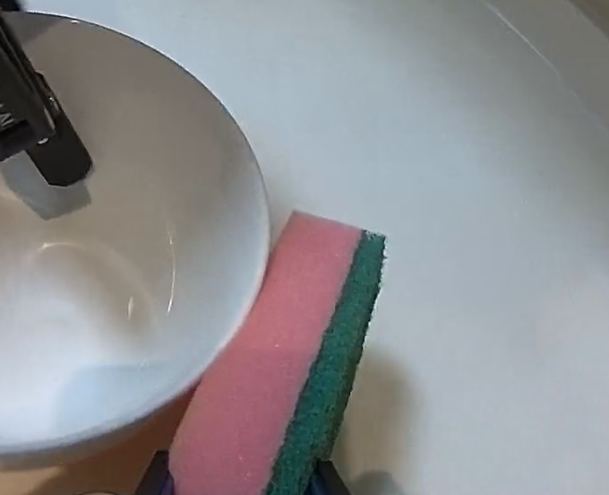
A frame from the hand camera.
The Euclidean distance from the surface at [167, 197] to the surface at [488, 47] measures 34 cm.
Relative to the camera, the sponge at [263, 414] sits at a depth of 13 cm.
As far as I can tell, the surface at [430, 135] is 39 cm from the camera.
Comparing the surface at [488, 47] with the surface at [167, 197], the object at greater depth is the surface at [488, 47].
Between the surface at [102, 305] and the surface at [323, 334], the one that comes first in depth is the surface at [323, 334].
From the viewpoint of this photo, the surface at [199, 12] is 38 cm away.
